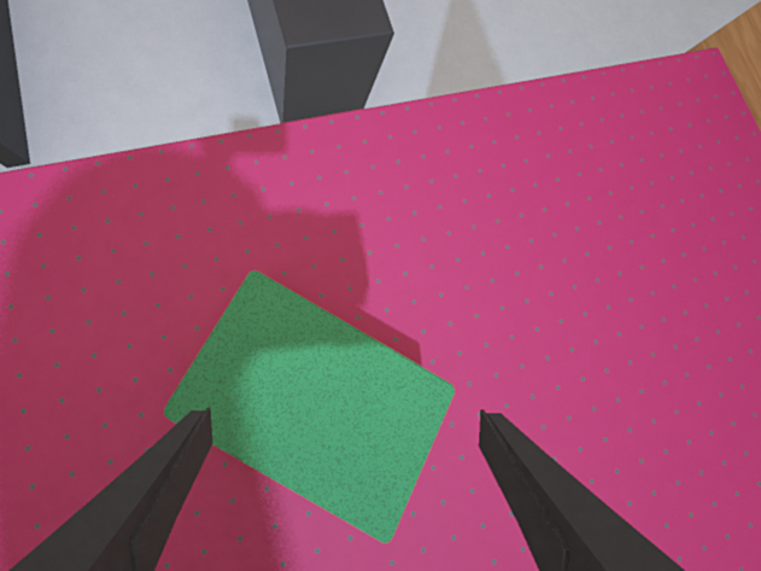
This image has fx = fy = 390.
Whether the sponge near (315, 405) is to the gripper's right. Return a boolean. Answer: false
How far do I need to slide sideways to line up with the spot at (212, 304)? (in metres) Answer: 0.068 m to the left
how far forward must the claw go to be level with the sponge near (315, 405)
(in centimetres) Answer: 6.0 cm
